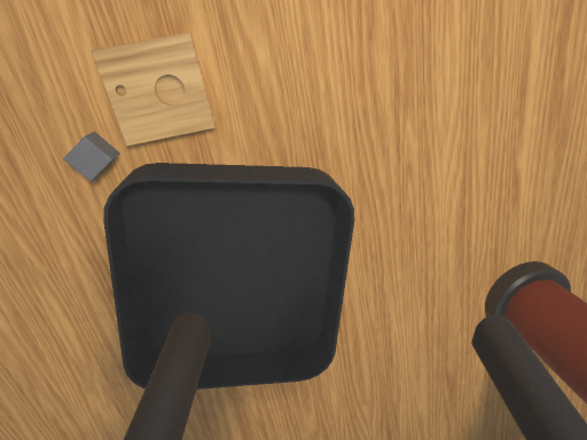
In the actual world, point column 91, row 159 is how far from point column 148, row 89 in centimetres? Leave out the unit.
6.5

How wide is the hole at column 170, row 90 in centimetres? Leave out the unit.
2.1

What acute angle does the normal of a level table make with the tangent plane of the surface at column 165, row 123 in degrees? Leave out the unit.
90

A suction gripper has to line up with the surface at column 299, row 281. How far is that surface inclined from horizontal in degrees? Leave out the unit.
0

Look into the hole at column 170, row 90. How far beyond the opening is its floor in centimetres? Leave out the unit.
0.6

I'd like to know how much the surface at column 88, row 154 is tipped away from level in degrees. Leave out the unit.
0

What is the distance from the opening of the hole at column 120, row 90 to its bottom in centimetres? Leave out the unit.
0.5

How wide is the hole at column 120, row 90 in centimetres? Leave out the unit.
0.7

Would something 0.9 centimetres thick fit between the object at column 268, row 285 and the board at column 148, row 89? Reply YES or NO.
YES

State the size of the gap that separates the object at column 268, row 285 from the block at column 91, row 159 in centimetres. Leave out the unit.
1.5

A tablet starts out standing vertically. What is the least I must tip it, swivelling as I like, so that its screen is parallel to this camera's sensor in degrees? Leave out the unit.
65

